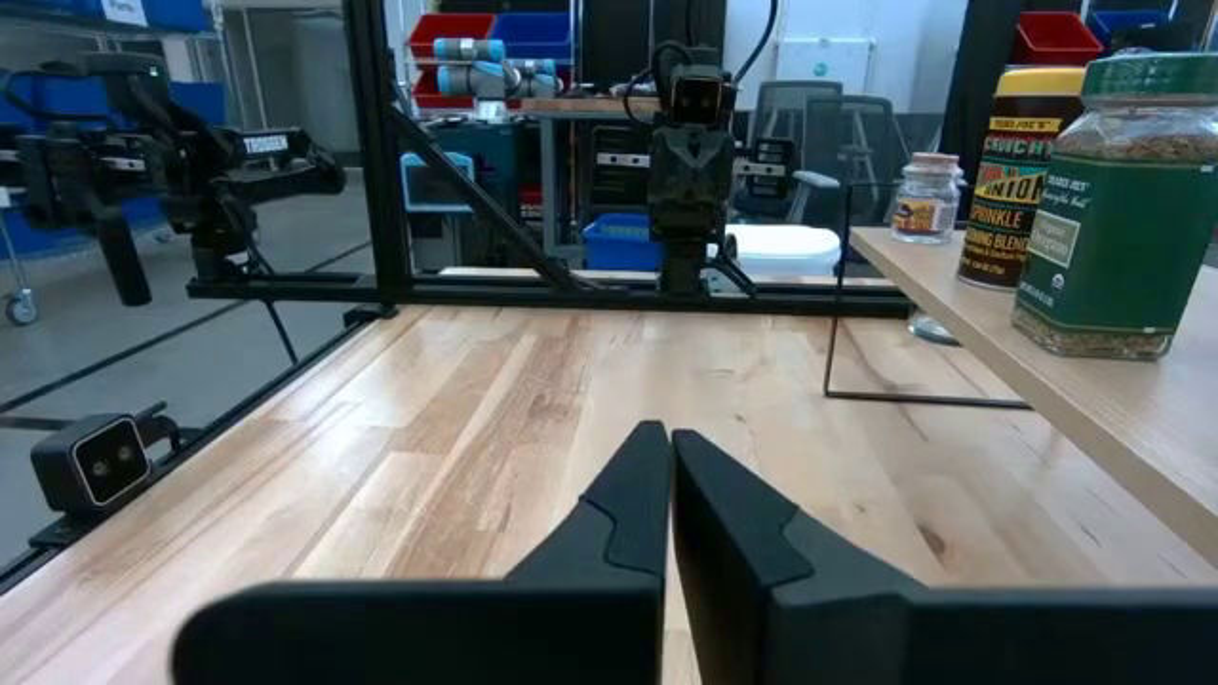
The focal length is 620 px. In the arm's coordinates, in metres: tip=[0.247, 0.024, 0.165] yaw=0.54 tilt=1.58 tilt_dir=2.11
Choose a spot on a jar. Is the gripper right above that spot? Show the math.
Jar: at (1127, 215)
Where the gripper would land: below the picture
Offset right in the picture ≈ 0.172 m
Offset up in the picture ≈ 0.124 m
Picture right, in the arm's axes = (cos(yaw), sin(yaw)) = (cos(0.54), sin(0.54)) = (0.858, 0.514)
Picture up, in the arm's axes = (-sin(yaw), cos(yaw)) = (-0.514, 0.858)
Move = offset right × picture right + offset up × picture up = 0.172 × (0.858, 0.514) + 0.124 × (-0.514, 0.858) = (0.084, 0.195) m
New position = tip + move = (0.247, 0.024) + (0.084, 0.195) = (0.331, 0.219) m
Length of the move = √(0.084² + 0.195²) = 0.212 m
Lined up (within 0.02 m)? 0.212 ≥ 0.02, so no
